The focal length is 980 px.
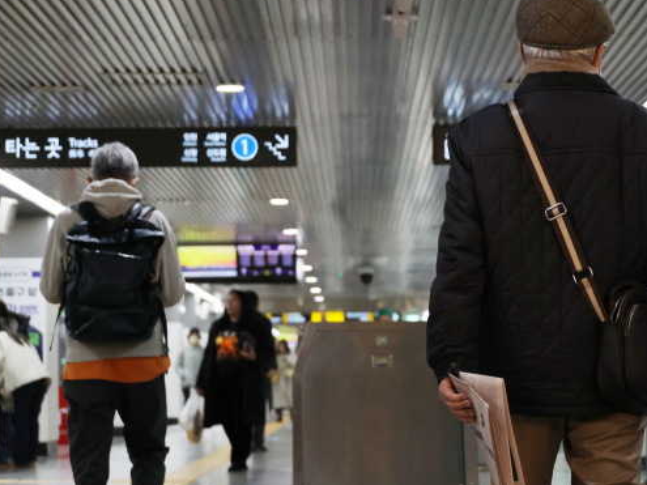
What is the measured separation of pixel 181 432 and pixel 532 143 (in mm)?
16412

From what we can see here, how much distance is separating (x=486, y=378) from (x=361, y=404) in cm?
184

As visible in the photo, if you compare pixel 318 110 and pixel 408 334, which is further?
pixel 318 110

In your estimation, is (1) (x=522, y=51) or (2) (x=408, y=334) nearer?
(1) (x=522, y=51)

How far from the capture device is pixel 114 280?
12.1ft

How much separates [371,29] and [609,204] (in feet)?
17.4

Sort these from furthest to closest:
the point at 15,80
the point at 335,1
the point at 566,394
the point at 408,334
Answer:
the point at 15,80, the point at 335,1, the point at 408,334, the point at 566,394

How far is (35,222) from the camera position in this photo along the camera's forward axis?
568 inches

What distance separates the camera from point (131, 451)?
3.85 meters

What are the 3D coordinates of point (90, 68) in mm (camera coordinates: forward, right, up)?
(8293, -1952, 1458)

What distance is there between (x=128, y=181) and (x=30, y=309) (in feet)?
32.4

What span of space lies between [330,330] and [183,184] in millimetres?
10176

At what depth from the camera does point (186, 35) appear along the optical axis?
7.47 m

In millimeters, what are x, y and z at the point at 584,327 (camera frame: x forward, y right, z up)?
(2200, 589, -191)

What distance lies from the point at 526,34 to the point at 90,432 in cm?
224

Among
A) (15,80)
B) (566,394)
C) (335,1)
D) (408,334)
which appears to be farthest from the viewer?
(15,80)

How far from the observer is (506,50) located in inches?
312

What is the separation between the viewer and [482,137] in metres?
2.34

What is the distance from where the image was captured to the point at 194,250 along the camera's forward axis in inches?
736

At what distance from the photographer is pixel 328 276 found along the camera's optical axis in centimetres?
2646

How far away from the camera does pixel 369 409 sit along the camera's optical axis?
383 cm

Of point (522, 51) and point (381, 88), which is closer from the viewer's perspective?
point (522, 51)

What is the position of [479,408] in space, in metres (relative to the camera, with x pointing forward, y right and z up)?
(2.13, 0.34, -0.36)
